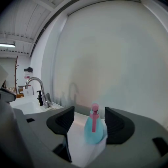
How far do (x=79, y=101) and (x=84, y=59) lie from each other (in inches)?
14.36

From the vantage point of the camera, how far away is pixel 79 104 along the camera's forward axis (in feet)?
1.42

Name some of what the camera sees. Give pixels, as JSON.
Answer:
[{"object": "teal spray bottle", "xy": [93, 129]}]

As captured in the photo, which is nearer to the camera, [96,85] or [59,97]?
[96,85]

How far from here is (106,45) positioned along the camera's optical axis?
29.0cm

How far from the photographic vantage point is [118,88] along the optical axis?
0.904ft

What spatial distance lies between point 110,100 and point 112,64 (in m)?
0.25

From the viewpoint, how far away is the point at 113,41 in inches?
10.34

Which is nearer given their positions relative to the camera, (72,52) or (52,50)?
(72,52)

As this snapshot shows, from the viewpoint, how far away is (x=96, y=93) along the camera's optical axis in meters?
0.35

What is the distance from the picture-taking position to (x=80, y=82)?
0.42 metres

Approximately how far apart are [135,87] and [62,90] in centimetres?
66.4

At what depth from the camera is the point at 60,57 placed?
0.55m

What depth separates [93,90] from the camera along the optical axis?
0.36m

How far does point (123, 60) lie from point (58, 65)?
66.4cm

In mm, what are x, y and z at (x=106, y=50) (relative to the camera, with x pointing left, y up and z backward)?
(-158, 249, -298)

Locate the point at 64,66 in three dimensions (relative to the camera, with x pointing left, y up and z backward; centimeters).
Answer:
(22.3, 19.6, -51.9)

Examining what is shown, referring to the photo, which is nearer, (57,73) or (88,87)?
(88,87)
